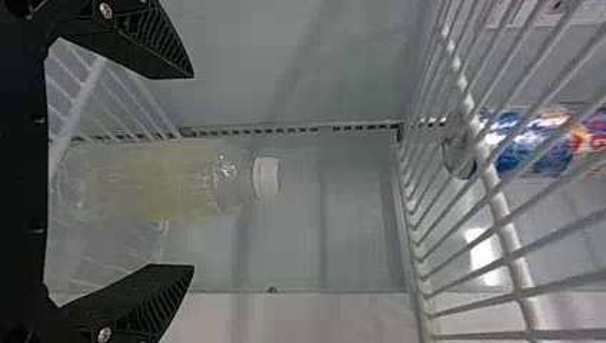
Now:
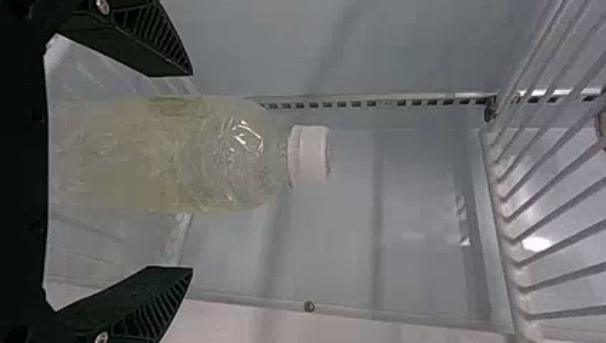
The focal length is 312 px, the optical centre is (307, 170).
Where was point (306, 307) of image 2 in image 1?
[270, 291]
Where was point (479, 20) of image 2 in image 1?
[383, 74]
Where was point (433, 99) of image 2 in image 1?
[359, 125]
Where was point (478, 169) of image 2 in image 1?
[394, 176]
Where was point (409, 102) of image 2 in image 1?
[342, 127]
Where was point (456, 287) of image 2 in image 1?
[380, 265]
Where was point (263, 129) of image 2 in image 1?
[236, 161]
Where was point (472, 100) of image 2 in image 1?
[388, 125]
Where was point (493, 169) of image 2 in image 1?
[402, 177]
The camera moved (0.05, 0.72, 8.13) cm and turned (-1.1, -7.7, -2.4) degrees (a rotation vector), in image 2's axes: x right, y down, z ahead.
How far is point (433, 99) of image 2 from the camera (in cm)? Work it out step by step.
Match in image 1: (359, 125)
Lens distortion: small
Corrected for the turn = (359, 125) rotated by (1.1, 7.7, 2.4) degrees = (406, 120)
Shift in x = 406 − 433 = -27 px
Pixels from centre = 406 − 307 = 99 px
Depth = (focal length × move right − pixels from centre × move ahead) / shift = (312 × 0.05 − 99 × 8.13) / (-27) = (15.6 − 804.87) / (-27) = -789.27 / (-27) = 29.2 cm
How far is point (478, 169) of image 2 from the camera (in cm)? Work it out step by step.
Match in image 1: (394, 176)
Lens distortion: small
Corrected for the turn = (394, 176) rotated by (1.1, 7.7, 2.4) degrees = (441, 175)
Shift in x = 441 − 478 = -37 px
Pixels from centre = 441 − 307 = 134 px
Depth = (focal length × move right − pixels from centre × move ahead) / shift = (312 × 0.05 − 134 × 8.13) / (-37) = (15.6 − 1089.42) / (-37) = -1073.82 / (-37) = 29.0 cm
